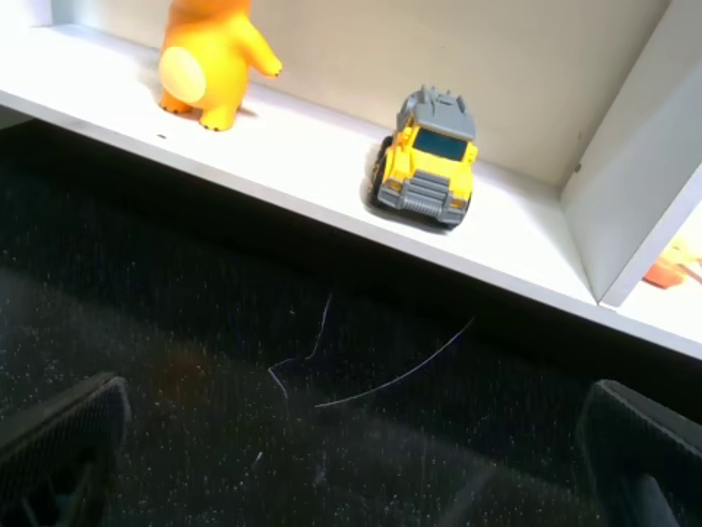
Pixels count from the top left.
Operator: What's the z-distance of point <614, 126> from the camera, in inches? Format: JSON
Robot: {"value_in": 15.3}
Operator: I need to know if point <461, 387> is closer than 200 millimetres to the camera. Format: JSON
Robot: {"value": false}
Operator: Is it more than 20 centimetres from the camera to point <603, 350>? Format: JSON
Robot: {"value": true}
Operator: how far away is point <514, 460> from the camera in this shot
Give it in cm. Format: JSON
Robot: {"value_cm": 30.3}
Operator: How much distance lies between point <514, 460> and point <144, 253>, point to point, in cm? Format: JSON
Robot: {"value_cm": 30.3}
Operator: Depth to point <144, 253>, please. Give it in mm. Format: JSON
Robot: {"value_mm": 365}
